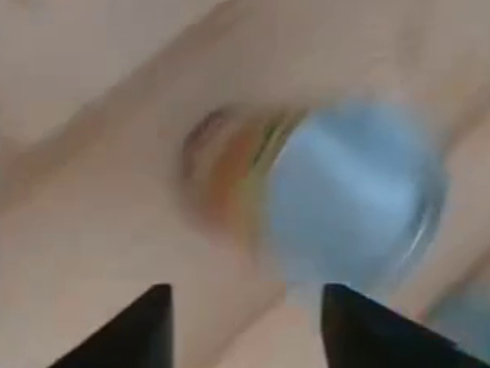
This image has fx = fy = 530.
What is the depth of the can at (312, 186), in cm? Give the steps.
True size: about 9.3 cm
Endpoints: (300, 282), (323, 106)
Apparent size = sqrt((323 - 300)^2 + (282 - 106)^2) = 177 px
Distance = focal length * true size / apparent size = 530 * 9.3 / 177 = 27.8 cm
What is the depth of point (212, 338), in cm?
27.0
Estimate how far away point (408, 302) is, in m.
0.30
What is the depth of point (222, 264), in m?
0.26
